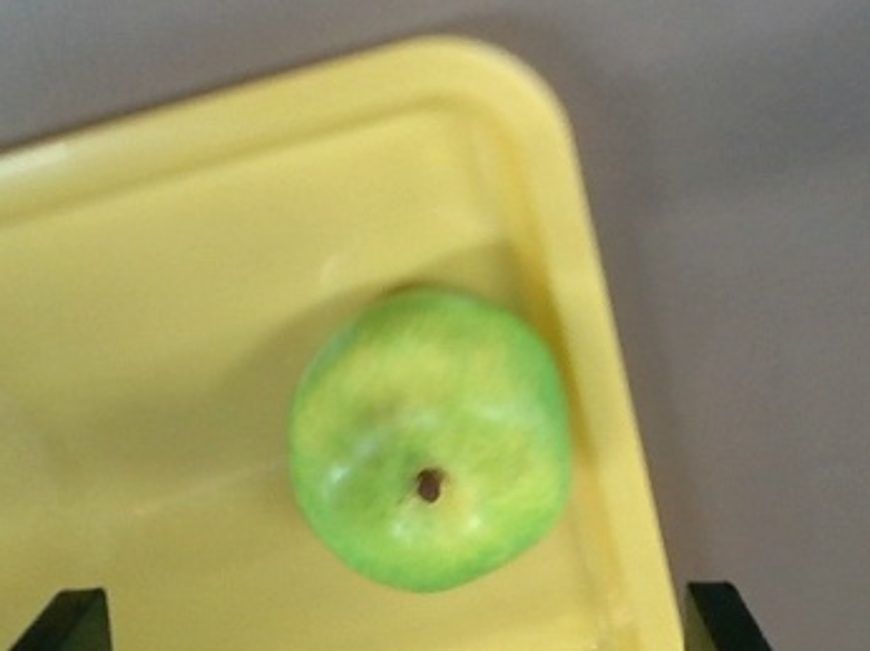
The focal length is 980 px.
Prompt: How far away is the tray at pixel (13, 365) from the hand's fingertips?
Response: about 197 mm

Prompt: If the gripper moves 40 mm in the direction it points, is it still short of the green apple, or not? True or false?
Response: true

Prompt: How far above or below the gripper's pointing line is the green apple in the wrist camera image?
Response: up 9 mm

